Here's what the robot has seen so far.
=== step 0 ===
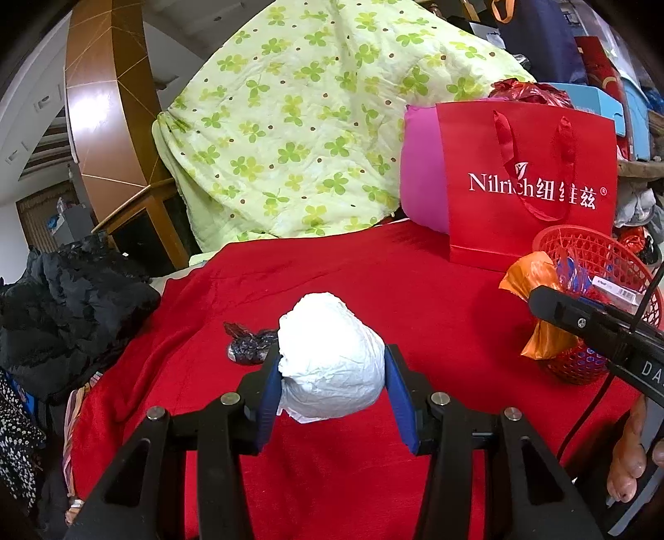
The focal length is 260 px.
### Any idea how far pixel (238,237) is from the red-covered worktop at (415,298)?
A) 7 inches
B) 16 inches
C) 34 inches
C

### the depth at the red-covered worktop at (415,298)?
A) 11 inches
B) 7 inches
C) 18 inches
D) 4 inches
C

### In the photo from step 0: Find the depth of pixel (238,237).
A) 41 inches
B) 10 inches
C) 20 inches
A

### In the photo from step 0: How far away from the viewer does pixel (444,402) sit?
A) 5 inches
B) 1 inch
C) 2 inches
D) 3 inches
D

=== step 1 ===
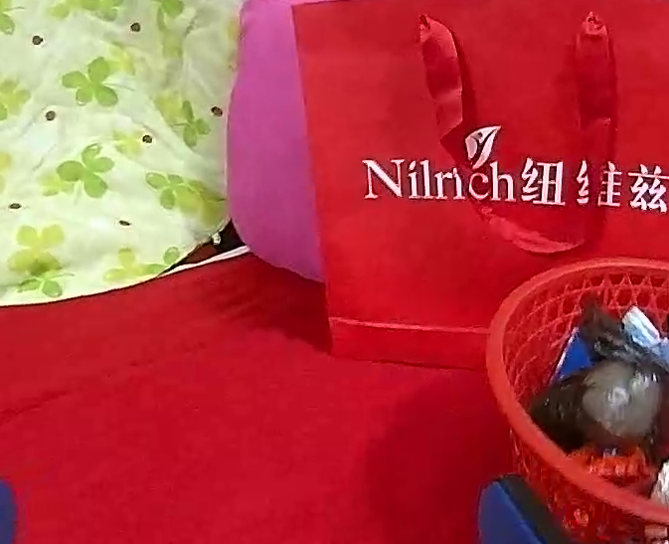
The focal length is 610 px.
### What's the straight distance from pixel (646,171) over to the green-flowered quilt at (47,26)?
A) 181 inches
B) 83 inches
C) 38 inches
C

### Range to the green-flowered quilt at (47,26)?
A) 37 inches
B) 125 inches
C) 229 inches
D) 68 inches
A

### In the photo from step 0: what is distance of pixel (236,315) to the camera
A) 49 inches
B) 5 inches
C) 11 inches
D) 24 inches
D

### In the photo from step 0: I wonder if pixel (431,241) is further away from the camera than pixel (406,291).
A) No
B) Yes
B

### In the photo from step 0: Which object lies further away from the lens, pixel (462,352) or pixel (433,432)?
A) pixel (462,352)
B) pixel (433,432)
A

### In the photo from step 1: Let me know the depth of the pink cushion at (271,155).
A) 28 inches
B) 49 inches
A

